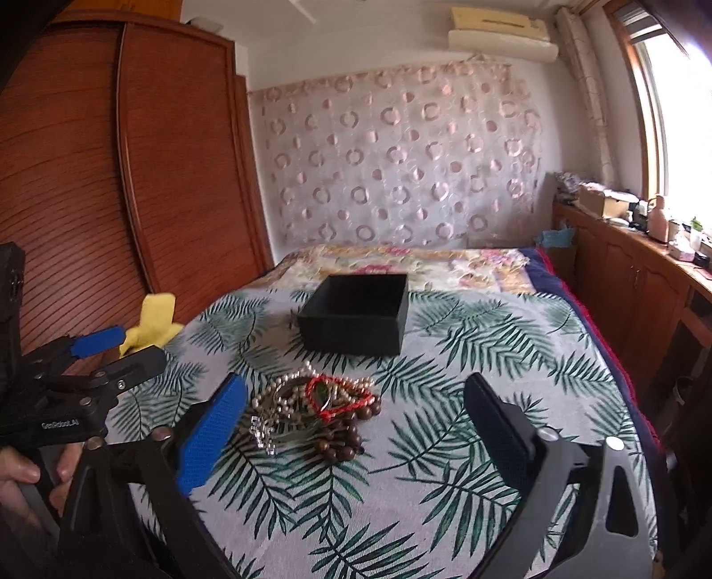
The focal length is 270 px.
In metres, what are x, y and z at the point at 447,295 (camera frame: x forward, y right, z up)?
(0.441, 0.155, 0.008)

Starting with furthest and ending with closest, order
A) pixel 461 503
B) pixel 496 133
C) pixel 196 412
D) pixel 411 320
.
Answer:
pixel 496 133 → pixel 411 320 → pixel 461 503 → pixel 196 412

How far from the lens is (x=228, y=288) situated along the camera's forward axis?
48.73 inches

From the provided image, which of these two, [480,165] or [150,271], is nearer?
[150,271]

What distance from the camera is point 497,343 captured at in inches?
12.45

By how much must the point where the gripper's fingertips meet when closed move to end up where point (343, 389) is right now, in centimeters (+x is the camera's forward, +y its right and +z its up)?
(13.4, -1.2, -5.2)

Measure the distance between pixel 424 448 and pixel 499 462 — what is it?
0.158 metres

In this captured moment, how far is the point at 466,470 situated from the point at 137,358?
9.83 inches

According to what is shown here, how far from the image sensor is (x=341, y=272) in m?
1.360

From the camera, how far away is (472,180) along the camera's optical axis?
1.803m

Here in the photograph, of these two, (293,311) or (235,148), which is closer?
(293,311)

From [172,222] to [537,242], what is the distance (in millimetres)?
2106

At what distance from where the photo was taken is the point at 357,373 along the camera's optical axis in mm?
310

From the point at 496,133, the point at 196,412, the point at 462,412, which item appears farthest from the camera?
the point at 496,133

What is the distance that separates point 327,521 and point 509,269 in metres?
1.288

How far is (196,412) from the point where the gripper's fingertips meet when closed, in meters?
0.076

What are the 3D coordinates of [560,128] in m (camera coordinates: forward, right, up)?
(1.358, 1.603, 1.342)

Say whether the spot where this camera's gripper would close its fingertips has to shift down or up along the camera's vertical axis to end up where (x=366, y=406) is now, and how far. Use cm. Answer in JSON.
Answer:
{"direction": "down", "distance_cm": 6.1}

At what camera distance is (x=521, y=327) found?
0.334 metres

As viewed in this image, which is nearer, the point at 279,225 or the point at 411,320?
the point at 411,320

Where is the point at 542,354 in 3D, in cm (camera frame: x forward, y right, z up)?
(27.9, 23.4, -6.7)

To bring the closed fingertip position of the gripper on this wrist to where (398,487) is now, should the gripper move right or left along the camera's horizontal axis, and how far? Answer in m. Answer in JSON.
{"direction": "right", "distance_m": 0.033}

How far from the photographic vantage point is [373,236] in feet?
7.303

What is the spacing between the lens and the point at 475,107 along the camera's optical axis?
4.962 ft

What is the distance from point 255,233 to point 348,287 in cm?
119.1

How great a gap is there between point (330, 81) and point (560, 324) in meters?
2.288

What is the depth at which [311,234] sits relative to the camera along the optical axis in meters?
2.351
